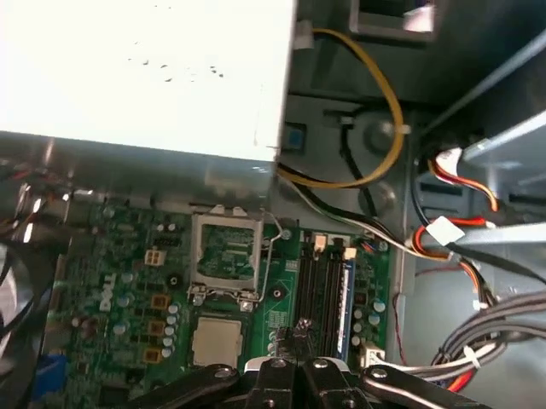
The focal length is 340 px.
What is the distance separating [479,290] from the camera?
0.692 ft

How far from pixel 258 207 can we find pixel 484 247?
0.14 m

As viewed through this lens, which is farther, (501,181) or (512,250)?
(501,181)

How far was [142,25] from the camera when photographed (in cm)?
11.7

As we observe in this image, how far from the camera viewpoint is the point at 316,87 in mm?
262

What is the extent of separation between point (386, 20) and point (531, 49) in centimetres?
8.1

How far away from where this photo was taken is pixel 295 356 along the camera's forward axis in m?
0.12

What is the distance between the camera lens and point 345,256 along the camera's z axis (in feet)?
0.75

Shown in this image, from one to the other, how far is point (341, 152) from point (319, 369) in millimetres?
194

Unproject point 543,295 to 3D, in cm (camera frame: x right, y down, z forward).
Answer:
(14.6, 4.6, 17.9)

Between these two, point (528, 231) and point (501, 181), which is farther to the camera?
point (501, 181)

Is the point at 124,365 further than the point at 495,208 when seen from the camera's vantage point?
Yes

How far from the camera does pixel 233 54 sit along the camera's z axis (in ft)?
0.38

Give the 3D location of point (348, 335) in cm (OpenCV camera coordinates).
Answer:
(4.9, 8.2, 21.7)

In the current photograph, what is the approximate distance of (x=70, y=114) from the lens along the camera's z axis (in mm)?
113

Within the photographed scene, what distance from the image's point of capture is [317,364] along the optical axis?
10.8cm

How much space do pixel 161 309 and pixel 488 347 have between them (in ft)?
0.68
